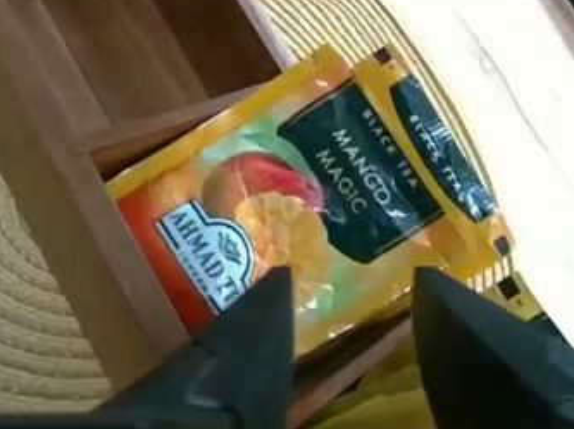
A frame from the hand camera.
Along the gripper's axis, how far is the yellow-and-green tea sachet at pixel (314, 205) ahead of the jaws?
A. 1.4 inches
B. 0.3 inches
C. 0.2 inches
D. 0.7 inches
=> A. 1.4 inches
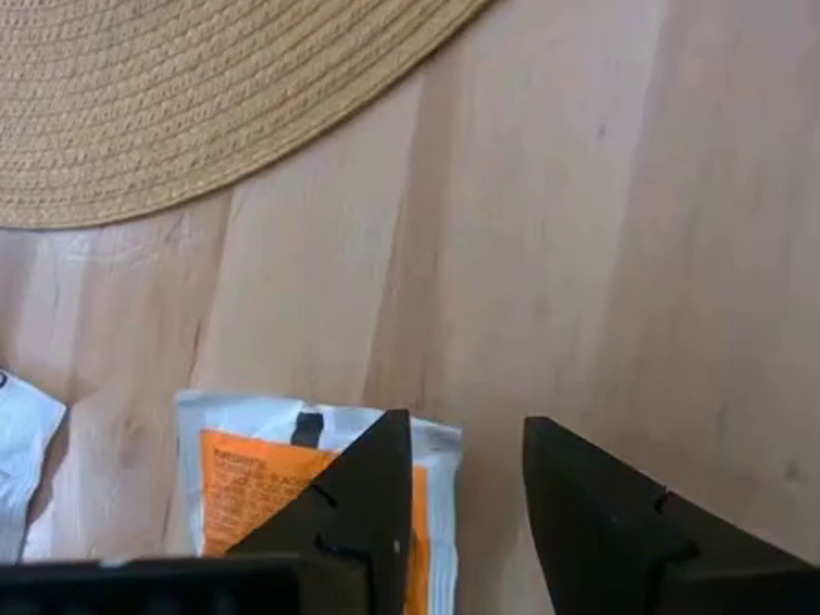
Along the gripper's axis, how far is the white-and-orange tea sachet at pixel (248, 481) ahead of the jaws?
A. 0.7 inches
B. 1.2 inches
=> A. 0.7 inches
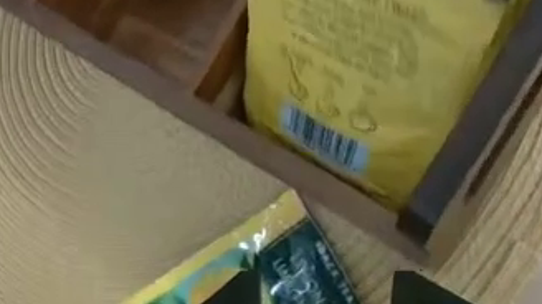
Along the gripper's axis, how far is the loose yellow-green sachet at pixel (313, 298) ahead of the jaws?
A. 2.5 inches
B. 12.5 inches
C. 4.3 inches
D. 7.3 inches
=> A. 2.5 inches
